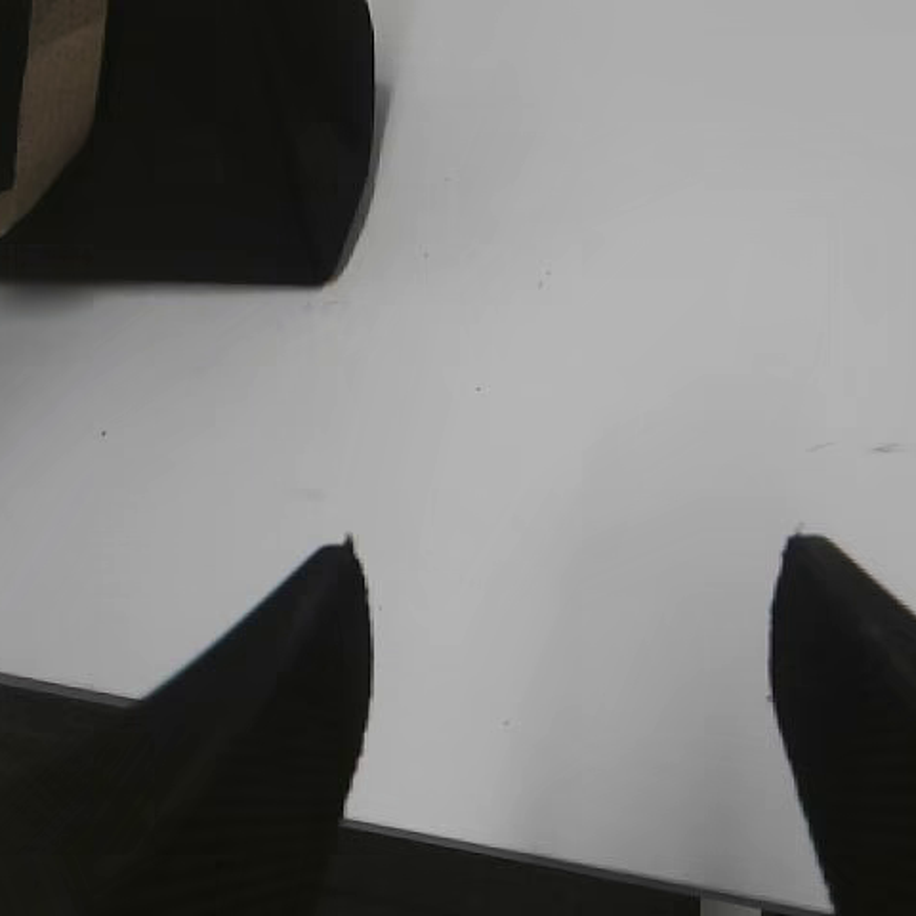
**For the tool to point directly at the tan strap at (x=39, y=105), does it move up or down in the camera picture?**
Up.

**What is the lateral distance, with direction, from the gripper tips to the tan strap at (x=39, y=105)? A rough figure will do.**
19 cm to the left.

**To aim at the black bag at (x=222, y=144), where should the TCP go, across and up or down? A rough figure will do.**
13 cm to the left and 2 cm up.

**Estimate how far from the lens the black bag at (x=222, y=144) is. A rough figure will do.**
Roughly 37 cm.

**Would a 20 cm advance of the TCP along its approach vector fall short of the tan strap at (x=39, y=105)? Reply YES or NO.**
YES.

